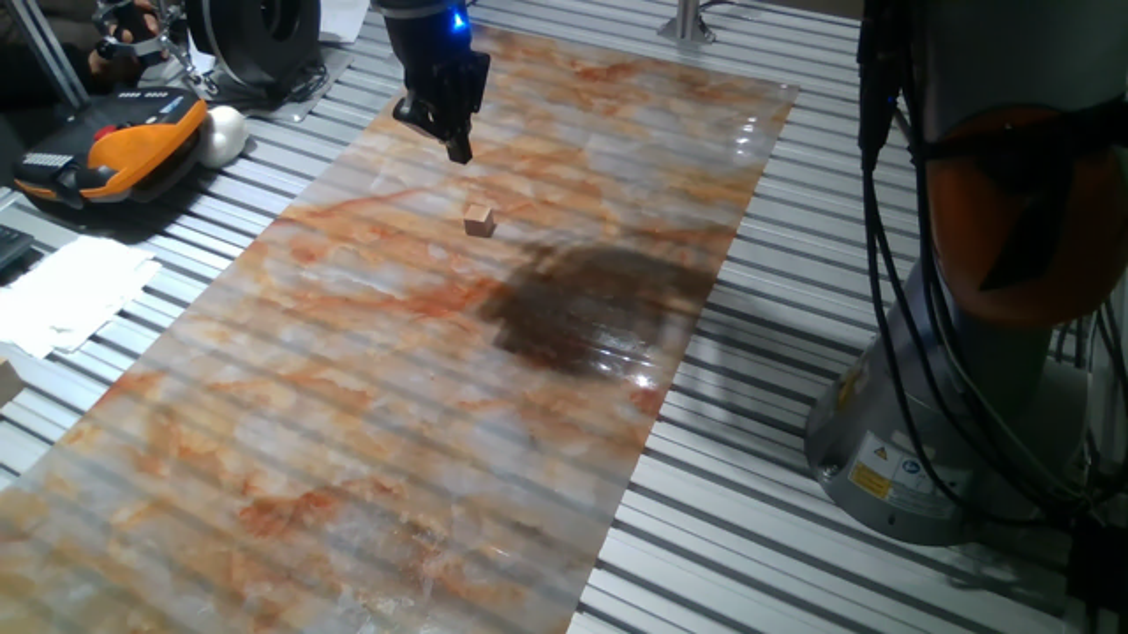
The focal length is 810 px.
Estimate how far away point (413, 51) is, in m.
0.718
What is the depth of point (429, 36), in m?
0.706
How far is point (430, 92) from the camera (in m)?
0.752
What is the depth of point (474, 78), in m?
0.807
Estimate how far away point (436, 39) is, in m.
0.709
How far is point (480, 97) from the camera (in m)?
0.815
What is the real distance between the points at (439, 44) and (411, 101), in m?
0.060
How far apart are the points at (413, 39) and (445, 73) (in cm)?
5.7
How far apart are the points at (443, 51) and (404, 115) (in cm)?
6.8
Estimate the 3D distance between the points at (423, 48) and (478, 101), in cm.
11.0
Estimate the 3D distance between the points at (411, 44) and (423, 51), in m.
0.012
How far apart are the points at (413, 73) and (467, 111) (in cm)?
8.4
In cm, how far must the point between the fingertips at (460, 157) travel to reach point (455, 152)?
2.2
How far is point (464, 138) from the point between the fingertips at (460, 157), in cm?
2.5
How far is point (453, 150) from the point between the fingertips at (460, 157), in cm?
2.6
